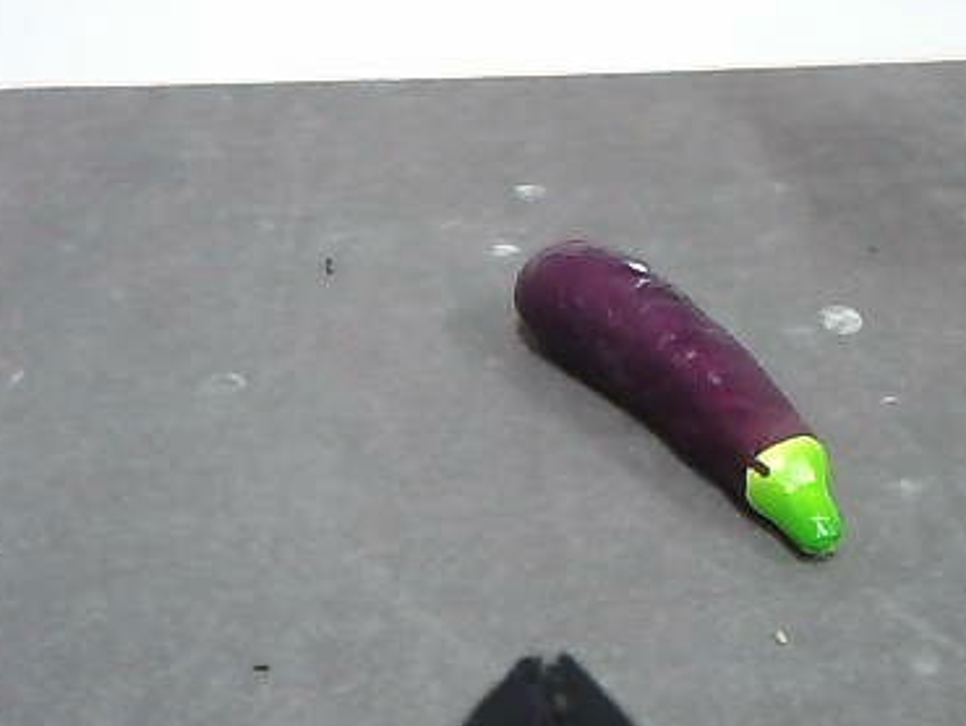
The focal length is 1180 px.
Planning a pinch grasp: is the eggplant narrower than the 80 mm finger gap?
yep
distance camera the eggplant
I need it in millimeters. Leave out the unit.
365
